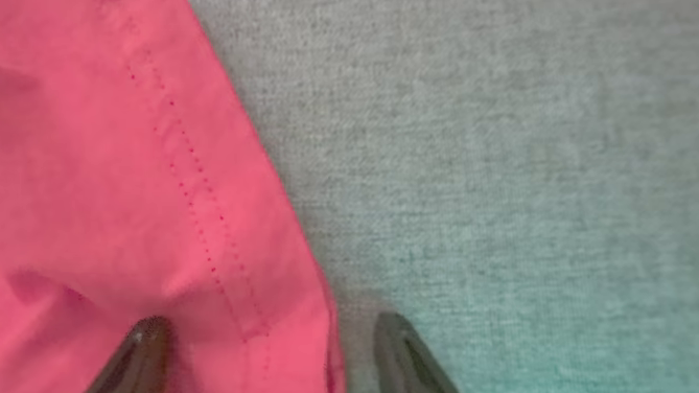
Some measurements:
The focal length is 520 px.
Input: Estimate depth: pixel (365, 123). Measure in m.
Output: 0.110
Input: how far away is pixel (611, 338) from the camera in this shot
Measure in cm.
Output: 9.3
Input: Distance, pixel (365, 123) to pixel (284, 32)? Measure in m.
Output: 0.030
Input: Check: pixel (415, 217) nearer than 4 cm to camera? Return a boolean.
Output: false
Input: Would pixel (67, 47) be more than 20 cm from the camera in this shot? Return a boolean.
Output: false
